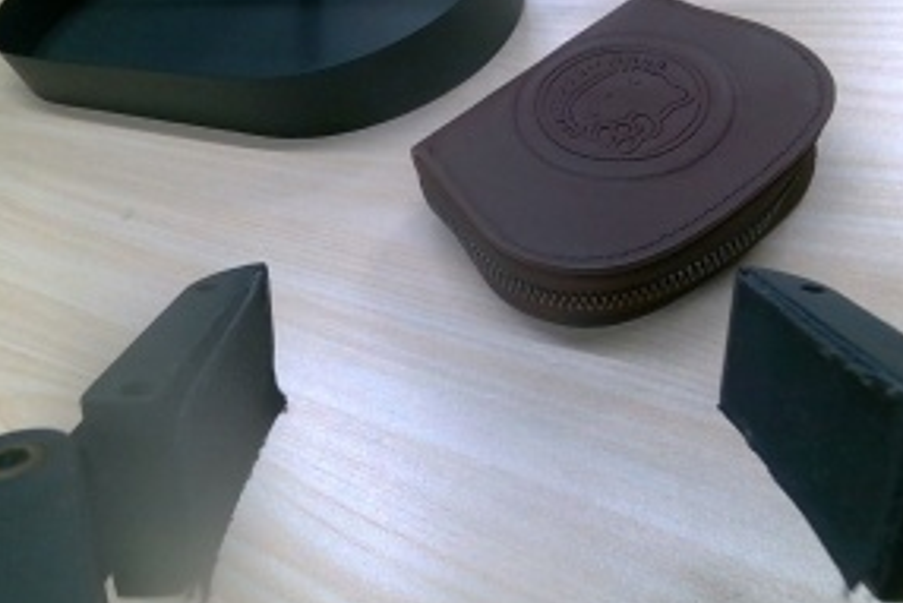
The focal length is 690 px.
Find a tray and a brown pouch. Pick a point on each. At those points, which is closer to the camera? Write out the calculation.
Tray: pixel (263, 11), depth ≈ 34.5 cm
Brown pouch: pixel (623, 168), depth ≈ 17.9 cm
Comparison: 17.9 < 34.5
Answer: brown pouch
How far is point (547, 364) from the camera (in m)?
0.178
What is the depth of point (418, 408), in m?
0.179
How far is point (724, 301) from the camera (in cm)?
17.7
